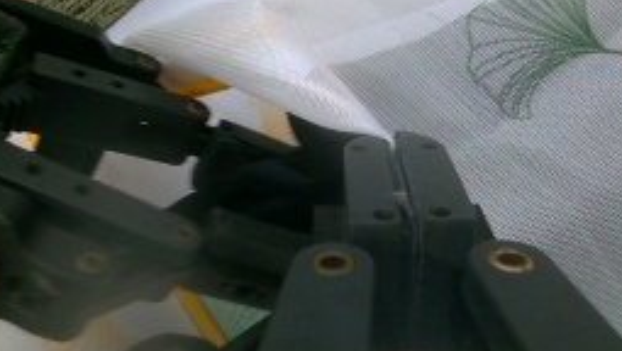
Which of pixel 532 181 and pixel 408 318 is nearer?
pixel 408 318

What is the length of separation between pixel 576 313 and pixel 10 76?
136 mm

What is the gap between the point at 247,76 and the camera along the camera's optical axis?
0.164 meters

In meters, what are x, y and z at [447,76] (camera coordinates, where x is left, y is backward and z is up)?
(-0.056, -0.213, 0.041)

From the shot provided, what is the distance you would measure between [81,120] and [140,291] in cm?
5.7

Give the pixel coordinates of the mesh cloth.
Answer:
(608, 74)

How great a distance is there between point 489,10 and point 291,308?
0.191m

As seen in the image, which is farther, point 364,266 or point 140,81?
point 140,81

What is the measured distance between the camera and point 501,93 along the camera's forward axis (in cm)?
20.5

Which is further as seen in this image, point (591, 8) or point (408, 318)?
point (591, 8)

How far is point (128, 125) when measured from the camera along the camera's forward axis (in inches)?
6.15

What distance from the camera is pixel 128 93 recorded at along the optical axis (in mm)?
152

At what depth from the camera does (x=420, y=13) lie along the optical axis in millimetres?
225

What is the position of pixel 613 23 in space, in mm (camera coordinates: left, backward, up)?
(-120, -200, 61)

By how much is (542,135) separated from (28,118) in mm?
170

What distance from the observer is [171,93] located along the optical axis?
16.3cm

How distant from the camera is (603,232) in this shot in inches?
6.97

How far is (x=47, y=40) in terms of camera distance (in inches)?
5.99
